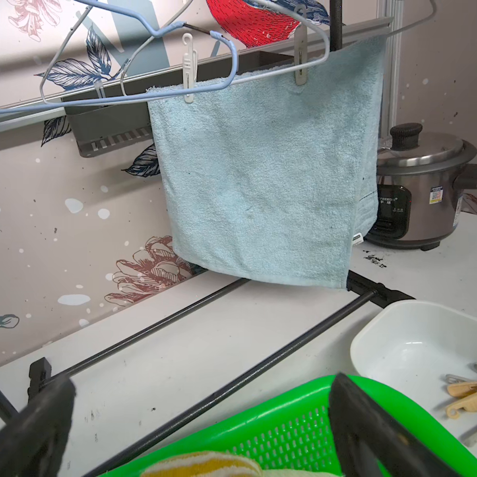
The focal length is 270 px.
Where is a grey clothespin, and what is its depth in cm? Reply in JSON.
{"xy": [299, 60], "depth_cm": 32.5}
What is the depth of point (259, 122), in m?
0.37
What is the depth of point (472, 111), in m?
0.59
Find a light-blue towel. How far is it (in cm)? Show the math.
Position in the image: (266, 173)
Endpoints: (166, 198), (376, 159)
Size in the image = sqrt((376 - 166)**2 + (198 - 159)**2) = 214 px
Actual size ~ 30.3 cm
Distance = focal length * actual size / size in the image = 270 * 30.3 / 214 = 38.2 cm
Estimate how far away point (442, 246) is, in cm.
54.7
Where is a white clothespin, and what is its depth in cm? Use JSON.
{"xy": [189, 67], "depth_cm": 34.8}
